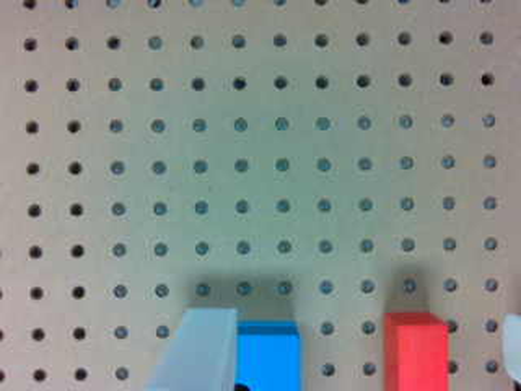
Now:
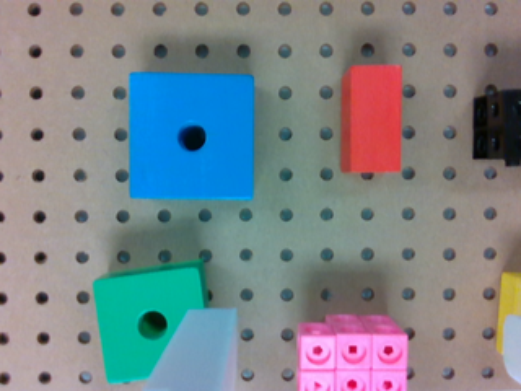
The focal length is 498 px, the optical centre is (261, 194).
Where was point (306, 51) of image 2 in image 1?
[348, 287]
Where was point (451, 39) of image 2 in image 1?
[492, 275]
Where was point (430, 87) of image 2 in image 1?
[472, 322]
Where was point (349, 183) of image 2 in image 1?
out of view
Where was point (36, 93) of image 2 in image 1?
[80, 331]
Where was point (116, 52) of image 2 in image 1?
[159, 290]
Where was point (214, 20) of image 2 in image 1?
[256, 259]
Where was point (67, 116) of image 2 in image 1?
[111, 356]
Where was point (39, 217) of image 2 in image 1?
out of view
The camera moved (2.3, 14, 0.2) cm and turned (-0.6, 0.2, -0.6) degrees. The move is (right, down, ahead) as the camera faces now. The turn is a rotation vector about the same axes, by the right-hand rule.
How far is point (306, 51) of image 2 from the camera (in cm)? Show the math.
Same point in image 1: (348, 287)
Lens distortion: small
Corrected for the turn = (348, 287) rotated by (0.6, -0.2, 0.6) degrees = (345, 282)
Parallax in y = 282 - 51 = 231 px
Pixels from centre = 282 - 194 = 88 px
Depth = (focal length × move down - pixels from centre × move ahead) / parallax = (498 × 14 - 88 × 0.2) / 231 = (6972 - 17.6) / 231 = 6954.4 / 231 = 30.1 cm
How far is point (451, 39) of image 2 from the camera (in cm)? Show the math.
Same point in image 1: (492, 275)
Lens distortion: small
Corrected for the turn = (492, 275) rotated by (0.6, -0.2, 0.6) degrees = (489, 272)
Parallax in y = 272 - 39 = 233 px
Pixels from centre = 272 - 194 = 78 px
Depth = (focal length × move down - pixels from centre × move ahead) / parallax = (498 × 14 - 78 × 0.2) / 233 = (6972 - 15.6) / 233 = 6956.4 / 233 = 29.9 cm
